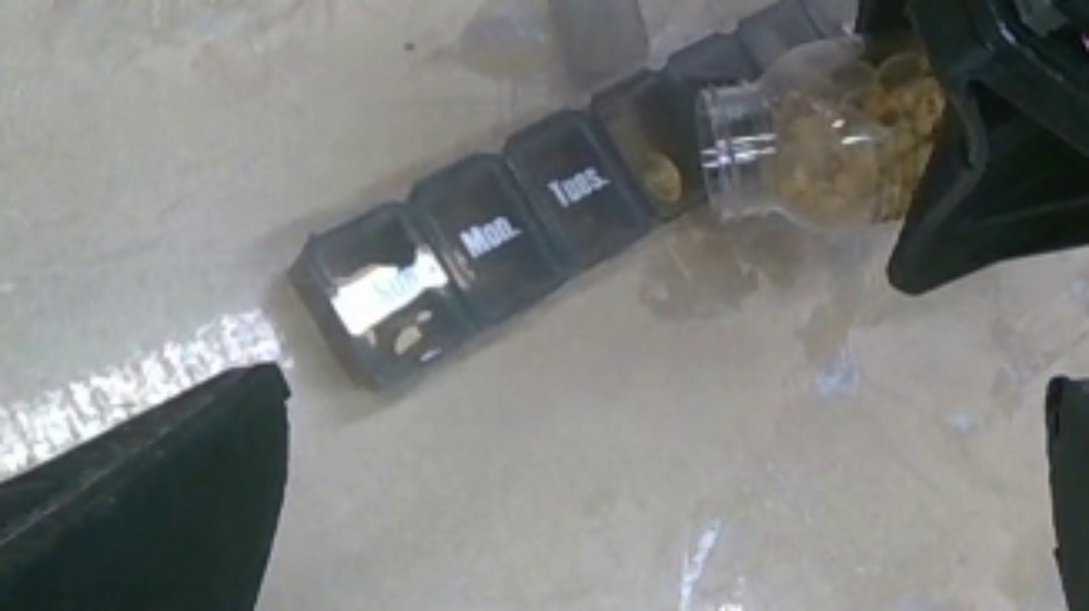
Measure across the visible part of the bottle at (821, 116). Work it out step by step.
Real size ≈ 4.7 cm
Opposite edges: (821, 45), (821, 228)
Size in pixels = 228 − 45 = 183 px
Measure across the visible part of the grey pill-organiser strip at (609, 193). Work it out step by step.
Real size ≈ 3.8 cm
Opposite edges: (565, 111), (634, 241)
Size in pixels = √((634 − 565)² + (241 − 111)²) = 147 px
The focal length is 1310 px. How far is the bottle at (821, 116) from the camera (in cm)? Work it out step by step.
Distance from the camera = focal length × real size ÷ size in pixels = 1310 × 4.7 ÷ 183 = 33.6 cm
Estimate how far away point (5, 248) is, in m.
0.280
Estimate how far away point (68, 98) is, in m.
0.297
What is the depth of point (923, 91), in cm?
32.8
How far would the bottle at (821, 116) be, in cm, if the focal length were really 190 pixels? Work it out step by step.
Distance from the camera = focal length × real size ÷ size in pixels = 190 × 4.7 ÷ 183 = 4.9 cm
